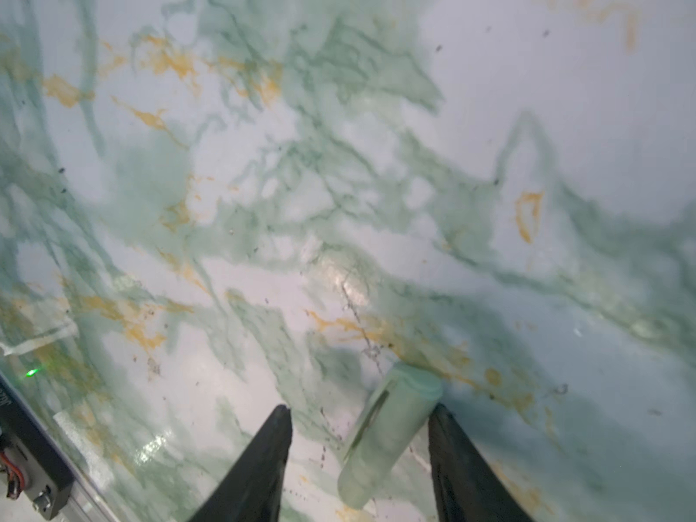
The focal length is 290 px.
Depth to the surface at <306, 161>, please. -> 3.6 inches
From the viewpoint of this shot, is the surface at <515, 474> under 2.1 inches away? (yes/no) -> no
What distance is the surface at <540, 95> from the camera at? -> 2.5 inches
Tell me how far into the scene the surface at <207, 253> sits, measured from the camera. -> 4.8 inches
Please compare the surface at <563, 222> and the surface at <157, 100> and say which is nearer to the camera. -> the surface at <563, 222>
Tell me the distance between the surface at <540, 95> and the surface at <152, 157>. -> 5.3 inches
